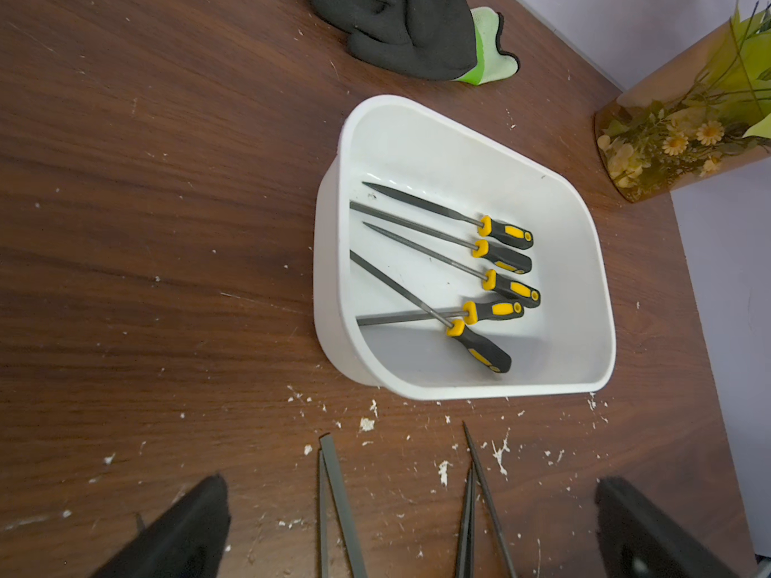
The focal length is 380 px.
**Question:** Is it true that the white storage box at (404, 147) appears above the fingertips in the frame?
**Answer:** yes

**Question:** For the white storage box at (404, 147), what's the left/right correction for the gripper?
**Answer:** 0.2cm left

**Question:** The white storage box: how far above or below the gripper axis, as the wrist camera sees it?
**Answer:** 4.2cm up

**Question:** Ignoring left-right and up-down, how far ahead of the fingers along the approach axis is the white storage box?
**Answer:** 20.1cm

